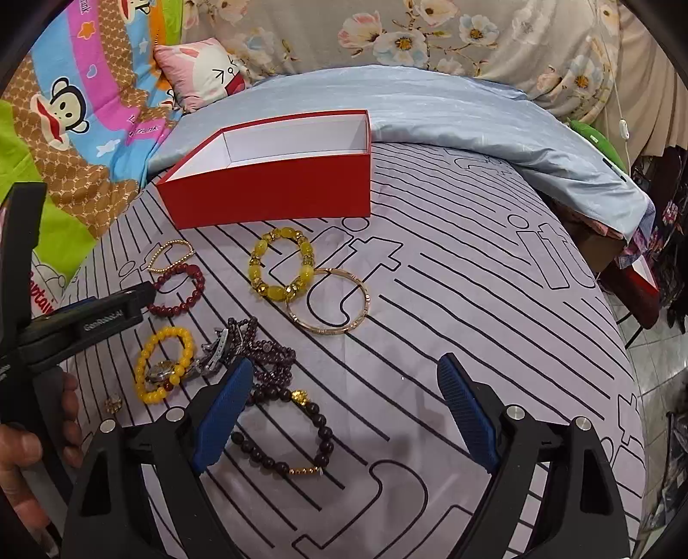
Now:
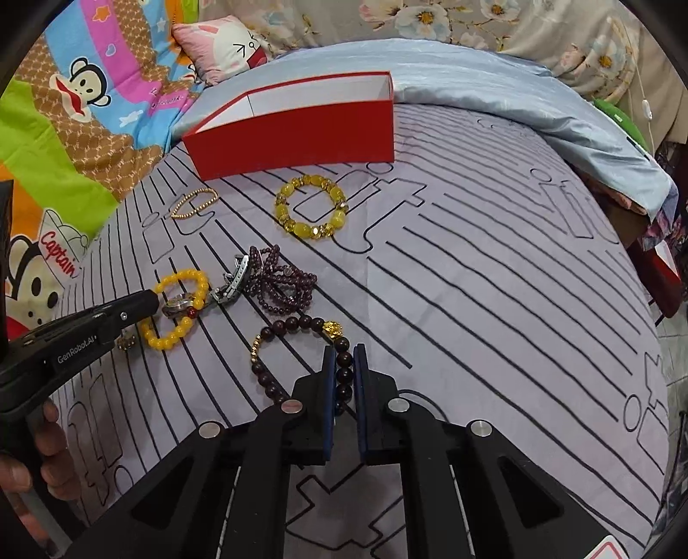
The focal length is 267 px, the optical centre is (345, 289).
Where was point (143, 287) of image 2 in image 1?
[124, 347]
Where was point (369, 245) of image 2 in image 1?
[345, 318]
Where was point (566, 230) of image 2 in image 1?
[542, 283]
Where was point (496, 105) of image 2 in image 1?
[474, 141]
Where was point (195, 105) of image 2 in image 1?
[172, 136]
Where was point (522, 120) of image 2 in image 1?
[499, 155]
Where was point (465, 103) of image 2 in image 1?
[442, 141]
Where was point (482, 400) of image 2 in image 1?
[455, 464]
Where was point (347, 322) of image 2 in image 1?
[327, 399]
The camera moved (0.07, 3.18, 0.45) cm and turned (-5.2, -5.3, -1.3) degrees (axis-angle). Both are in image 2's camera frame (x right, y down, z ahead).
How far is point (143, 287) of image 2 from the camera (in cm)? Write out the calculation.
Same point in image 1: (124, 347)
Lens distortion: too large to triangulate
Estimated depth ~ 18.8 cm
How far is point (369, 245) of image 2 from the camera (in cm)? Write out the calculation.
Same point in image 1: (345, 318)
Lens distortion: small
Without the rotation = (345, 318) rotated by (5.2, 5.3, 1.3) degrees = (369, 294)
Shift in y = 294 - 245 = 49 px
Pixels from centre = 294 - 289 = 5 px
Depth = (focal length * move down - pixels from centre * move ahead) / shift = (267 * 3.18 - 5 * 0.45) / 49 = (849.06 - 2.25) / 49 = 846.81 / 49 = 17.3 cm
